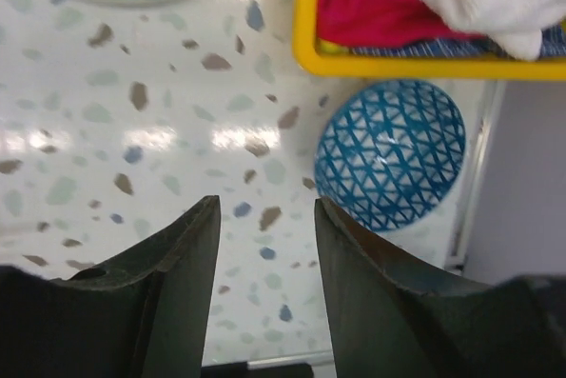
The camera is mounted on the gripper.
Where, right or left, would the blue patterned bowl at column 389, row 158 be in a top-bottom flipped copy of the picture?
right
Where should a robot be, right or left of the blue patterned bowl at column 389, row 158, to pull it away from the side edge of the picture it's nearest?
left
